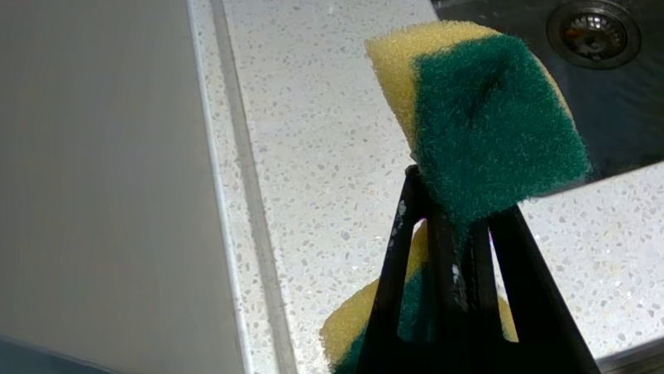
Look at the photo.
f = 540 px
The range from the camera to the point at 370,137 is 367 millimeters.
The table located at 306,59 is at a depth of 407 millimeters.
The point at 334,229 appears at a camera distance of 340 millimeters.
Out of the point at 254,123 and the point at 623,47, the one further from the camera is the point at 623,47.
